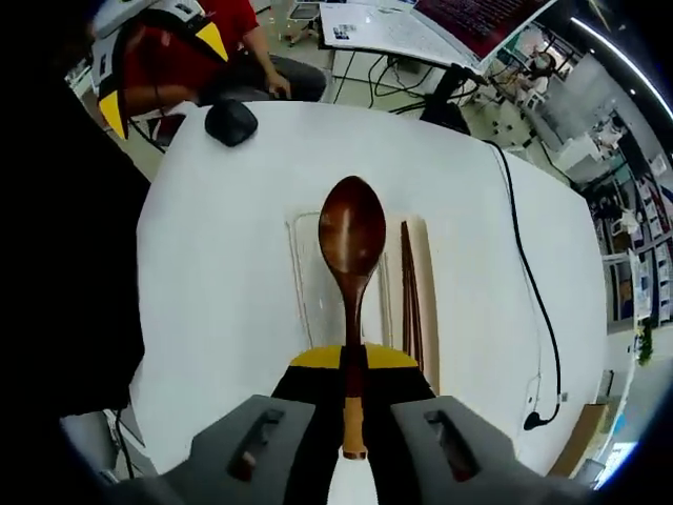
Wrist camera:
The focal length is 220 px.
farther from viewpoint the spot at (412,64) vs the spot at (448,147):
spot at (412,64)
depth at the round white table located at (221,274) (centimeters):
19.9
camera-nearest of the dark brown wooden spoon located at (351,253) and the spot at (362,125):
dark brown wooden spoon located at (351,253)
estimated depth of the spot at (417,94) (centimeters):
159.1
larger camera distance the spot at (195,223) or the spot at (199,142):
spot at (199,142)
